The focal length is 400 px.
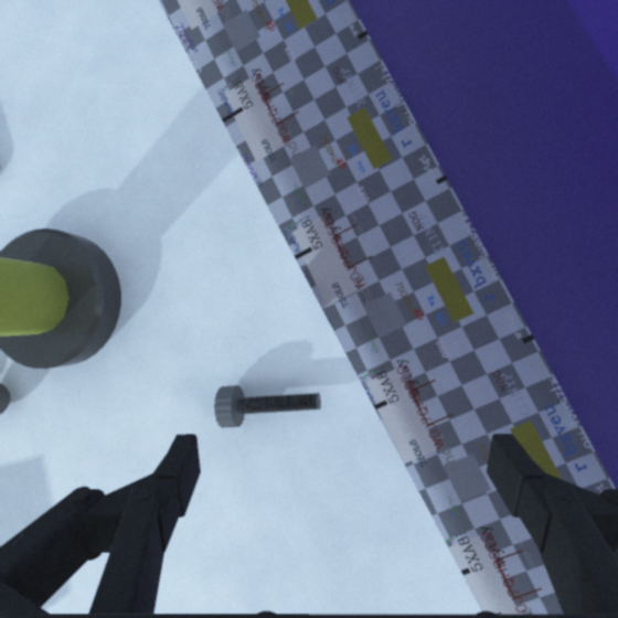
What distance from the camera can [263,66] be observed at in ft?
3.133

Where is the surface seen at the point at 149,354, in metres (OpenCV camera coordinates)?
(-0.103, 0.030, 0.260)

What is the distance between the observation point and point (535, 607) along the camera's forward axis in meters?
0.814

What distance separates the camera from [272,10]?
0.954 m

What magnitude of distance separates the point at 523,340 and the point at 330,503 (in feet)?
2.420

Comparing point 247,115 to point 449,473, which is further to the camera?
point 247,115

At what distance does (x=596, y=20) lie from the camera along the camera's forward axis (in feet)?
1.040

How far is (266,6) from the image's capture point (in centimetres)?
95.7

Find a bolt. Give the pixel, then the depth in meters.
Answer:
[237, 405], 0.231 meters

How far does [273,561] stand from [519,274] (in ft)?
2.211

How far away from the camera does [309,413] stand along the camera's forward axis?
239mm

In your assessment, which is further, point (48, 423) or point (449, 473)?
point (449, 473)

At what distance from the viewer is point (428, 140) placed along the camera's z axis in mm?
863

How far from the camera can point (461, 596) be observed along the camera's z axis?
0.221 metres

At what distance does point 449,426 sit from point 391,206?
1.613 feet

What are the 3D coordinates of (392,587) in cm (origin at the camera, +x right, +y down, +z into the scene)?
(4.7, 15.8, 22.8)

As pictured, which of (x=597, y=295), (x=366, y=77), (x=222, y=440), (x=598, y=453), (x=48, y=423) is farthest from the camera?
(x=366, y=77)

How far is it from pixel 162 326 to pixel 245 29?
0.985 m
